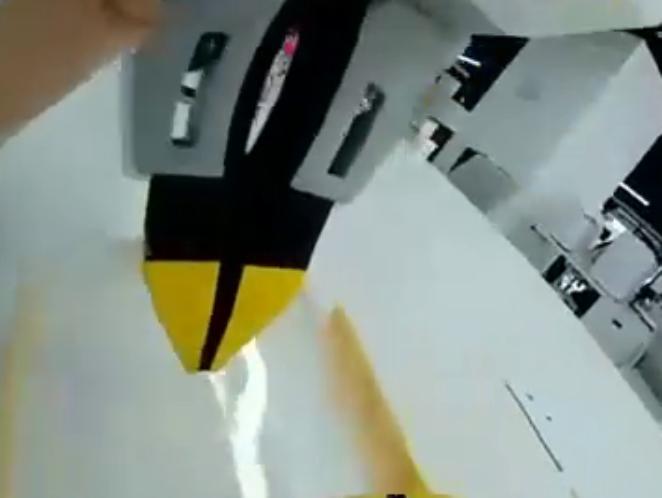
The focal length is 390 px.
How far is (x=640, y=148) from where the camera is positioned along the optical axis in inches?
101.08

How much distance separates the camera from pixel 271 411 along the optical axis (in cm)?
21.8

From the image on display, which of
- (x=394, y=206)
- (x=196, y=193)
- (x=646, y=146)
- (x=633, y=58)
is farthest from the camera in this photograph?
(x=646, y=146)

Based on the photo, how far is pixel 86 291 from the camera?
21.8 cm

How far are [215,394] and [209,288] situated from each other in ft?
0.43

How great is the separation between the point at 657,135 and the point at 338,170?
3.84 metres

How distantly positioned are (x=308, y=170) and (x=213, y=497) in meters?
0.15

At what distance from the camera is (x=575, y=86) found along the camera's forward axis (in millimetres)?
2380

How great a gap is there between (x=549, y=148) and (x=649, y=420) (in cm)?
233.6

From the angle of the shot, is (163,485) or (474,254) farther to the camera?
(474,254)

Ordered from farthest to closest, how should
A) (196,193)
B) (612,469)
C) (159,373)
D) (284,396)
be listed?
1. (612,469)
2. (284,396)
3. (159,373)
4. (196,193)

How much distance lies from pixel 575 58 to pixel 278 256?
3.37m

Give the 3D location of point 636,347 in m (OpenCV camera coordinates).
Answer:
(1.638, 0.472, 1.605)

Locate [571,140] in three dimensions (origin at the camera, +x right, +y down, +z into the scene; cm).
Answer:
(166.4, -86.0, 238.6)

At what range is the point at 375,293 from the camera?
1.329ft

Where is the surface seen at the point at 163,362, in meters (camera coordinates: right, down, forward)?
(-0.100, 0.061, 0.208)

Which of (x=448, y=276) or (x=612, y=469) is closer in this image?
(x=612, y=469)

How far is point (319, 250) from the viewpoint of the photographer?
421 millimetres

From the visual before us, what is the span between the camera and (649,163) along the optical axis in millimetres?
3616

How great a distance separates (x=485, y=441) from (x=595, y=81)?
3006 mm

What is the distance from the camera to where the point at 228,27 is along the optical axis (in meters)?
0.07

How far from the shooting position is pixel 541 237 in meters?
2.63

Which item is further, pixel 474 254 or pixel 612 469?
pixel 474 254
